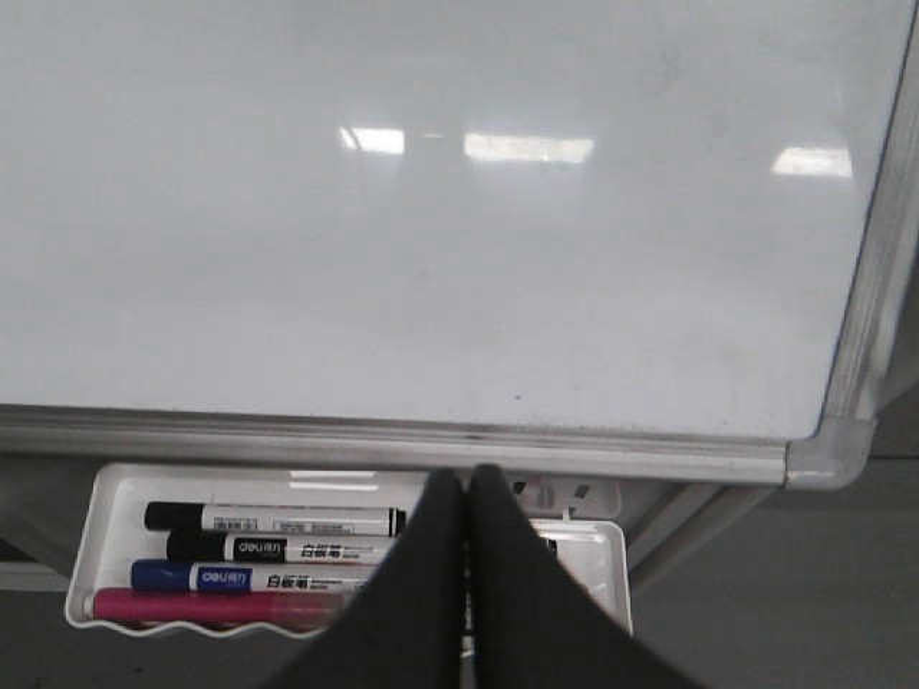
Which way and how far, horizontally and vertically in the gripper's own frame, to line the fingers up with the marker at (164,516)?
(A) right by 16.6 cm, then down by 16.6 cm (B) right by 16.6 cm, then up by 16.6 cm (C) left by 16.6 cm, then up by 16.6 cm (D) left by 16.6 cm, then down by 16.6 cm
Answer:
D
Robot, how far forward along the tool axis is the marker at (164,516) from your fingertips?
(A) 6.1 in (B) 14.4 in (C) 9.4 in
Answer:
C
